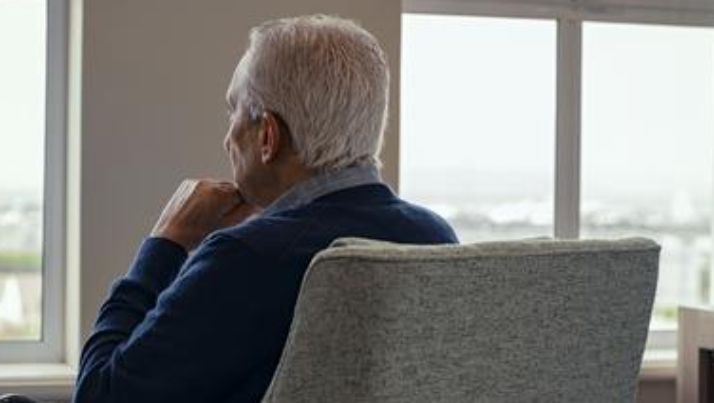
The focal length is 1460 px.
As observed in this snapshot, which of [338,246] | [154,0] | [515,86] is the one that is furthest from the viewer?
[515,86]

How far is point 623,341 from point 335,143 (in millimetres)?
486

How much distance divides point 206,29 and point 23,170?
57 cm

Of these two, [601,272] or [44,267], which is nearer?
[601,272]

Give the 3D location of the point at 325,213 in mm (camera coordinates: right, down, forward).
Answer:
(-43, 17, 2009)

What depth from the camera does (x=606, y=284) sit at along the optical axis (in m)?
1.92

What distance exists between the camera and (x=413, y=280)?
1.72 m

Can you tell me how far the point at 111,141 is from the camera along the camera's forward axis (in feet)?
10.9

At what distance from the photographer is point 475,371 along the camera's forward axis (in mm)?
1812

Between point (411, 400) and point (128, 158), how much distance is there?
173 centimetres

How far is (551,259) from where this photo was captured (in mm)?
1850

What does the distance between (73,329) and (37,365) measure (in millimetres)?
151

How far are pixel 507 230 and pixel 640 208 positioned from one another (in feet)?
1.38

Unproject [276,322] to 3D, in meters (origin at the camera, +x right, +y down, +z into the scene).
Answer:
(-0.10, 0.16, 1.89)

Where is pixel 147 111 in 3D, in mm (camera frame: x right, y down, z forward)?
(-484, -208, 3357)

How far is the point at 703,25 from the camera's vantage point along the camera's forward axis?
413 centimetres

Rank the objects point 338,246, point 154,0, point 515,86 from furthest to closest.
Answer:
point 515,86 → point 154,0 → point 338,246

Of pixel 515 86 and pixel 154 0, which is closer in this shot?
pixel 154 0

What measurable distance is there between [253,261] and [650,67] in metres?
2.46

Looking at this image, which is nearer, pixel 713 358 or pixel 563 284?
pixel 563 284

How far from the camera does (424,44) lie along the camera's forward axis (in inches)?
152

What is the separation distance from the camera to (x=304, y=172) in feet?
6.99

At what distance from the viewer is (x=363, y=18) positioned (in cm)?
352
